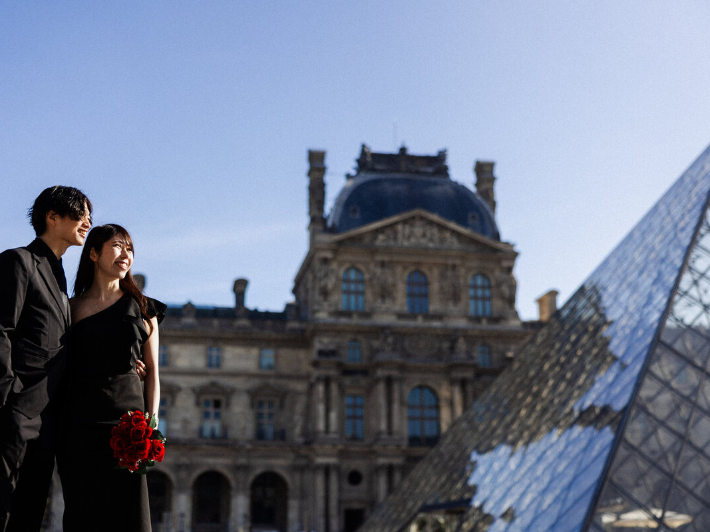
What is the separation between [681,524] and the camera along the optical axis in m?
12.1

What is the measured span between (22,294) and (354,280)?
38961 mm

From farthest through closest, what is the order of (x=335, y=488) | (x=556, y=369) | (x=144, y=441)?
(x=335, y=488) → (x=556, y=369) → (x=144, y=441)

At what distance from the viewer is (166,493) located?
41046 millimetres

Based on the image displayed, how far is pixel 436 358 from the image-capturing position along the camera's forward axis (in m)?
42.2

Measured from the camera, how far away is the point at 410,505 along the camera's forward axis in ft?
78.1

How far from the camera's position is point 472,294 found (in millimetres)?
43689

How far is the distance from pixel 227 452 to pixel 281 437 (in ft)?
8.49

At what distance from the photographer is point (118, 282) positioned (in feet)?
14.7

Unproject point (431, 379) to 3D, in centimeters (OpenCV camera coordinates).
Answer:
(336, 498, 4186)

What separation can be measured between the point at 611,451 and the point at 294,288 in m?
38.0

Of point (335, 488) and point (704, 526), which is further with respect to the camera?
point (335, 488)

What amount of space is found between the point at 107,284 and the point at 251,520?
38193 mm

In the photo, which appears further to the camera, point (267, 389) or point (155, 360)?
point (267, 389)

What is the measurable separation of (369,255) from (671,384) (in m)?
29.4

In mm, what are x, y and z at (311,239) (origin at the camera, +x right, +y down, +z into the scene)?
(-2101, -1257, 45613)

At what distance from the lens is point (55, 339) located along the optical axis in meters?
4.02

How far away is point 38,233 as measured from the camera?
4.38 meters

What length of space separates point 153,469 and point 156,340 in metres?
38.0

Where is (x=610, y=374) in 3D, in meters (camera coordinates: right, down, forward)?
(4.28, 1.81, 15.99)

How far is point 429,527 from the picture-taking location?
71.9 feet

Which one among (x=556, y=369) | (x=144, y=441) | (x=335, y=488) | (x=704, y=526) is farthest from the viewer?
(x=335, y=488)
